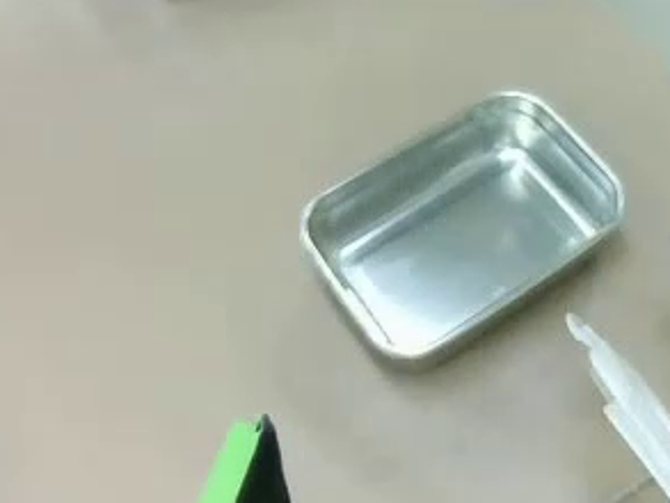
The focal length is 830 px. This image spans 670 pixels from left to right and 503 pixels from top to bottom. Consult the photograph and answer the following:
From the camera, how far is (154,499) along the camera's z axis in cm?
50.1

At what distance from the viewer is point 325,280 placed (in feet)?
1.824

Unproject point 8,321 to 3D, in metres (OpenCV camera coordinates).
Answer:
(-0.238, 0.053, 0.573)

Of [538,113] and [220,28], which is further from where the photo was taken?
[220,28]

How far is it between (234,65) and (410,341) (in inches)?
10.85

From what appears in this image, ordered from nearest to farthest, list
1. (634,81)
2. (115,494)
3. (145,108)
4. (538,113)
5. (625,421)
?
(625,421) < (115,494) < (538,113) < (634,81) < (145,108)

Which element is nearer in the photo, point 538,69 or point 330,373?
point 330,373

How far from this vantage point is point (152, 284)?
0.572 meters

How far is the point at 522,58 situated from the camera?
0.619m

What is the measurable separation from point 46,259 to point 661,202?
446 millimetres

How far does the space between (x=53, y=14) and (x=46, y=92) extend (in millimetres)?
92

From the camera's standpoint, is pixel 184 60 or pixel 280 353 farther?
pixel 184 60

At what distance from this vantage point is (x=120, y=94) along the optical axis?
2.152ft

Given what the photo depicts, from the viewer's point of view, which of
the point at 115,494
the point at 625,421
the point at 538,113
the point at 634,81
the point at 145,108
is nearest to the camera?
the point at 625,421

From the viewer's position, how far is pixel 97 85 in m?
0.664

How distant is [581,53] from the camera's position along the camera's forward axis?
61.4 cm

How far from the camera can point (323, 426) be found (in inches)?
20.06

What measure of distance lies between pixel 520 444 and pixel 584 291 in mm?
112

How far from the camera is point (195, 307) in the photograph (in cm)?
56.0

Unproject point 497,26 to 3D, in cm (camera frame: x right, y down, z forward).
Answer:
(12.8, -18.0, 63.6)

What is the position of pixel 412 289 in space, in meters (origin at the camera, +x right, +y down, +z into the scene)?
(0.050, 0.025, 0.541)

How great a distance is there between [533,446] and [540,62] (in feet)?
0.981

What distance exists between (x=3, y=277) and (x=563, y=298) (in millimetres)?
402
